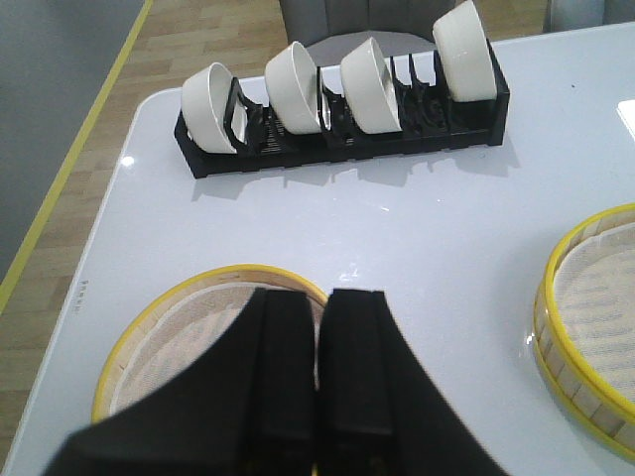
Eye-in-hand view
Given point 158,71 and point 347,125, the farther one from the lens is point 158,71.
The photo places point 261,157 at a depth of 63.0 cm.
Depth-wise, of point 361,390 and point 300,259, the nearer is point 361,390.
